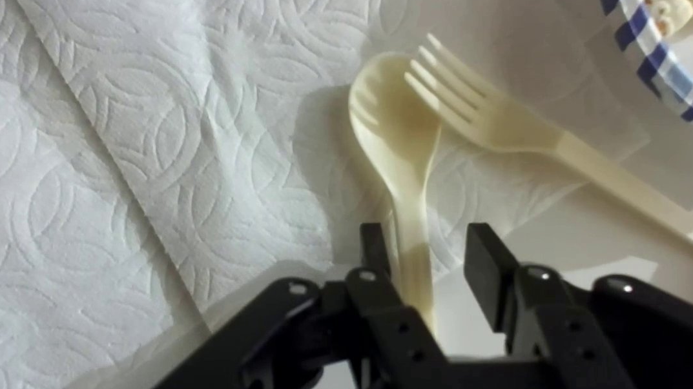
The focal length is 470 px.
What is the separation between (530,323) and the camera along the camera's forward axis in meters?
0.10

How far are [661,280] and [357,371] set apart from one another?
138mm

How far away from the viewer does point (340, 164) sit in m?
0.19

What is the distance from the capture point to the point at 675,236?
18.8cm

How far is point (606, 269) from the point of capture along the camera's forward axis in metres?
0.19

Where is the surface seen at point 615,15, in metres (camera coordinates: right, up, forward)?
(0.092, 0.061, 0.164)

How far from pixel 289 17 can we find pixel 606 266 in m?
0.16

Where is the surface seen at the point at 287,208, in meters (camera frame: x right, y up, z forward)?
(-0.023, -0.006, 0.185)

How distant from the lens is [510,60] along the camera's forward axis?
0.641ft

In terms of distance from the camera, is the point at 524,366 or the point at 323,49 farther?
the point at 323,49

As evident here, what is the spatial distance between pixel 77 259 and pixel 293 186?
8.7 centimetres

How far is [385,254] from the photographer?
0.472 ft

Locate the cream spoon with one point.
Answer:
(386, 116)

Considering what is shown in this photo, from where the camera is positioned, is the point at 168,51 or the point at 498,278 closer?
the point at 498,278

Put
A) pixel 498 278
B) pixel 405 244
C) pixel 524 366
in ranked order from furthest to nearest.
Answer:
pixel 405 244 → pixel 498 278 → pixel 524 366

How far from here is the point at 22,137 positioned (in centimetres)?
18.7

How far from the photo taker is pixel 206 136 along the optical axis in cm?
18.7

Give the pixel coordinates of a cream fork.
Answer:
[525,126]

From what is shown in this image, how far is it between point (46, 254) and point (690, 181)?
255 millimetres
